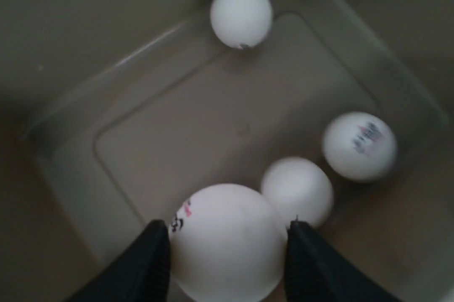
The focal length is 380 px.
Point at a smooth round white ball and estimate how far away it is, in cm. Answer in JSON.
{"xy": [359, 139], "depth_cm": 22.4}
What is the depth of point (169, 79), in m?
0.26
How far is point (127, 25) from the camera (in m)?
0.23
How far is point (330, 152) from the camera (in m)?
0.23
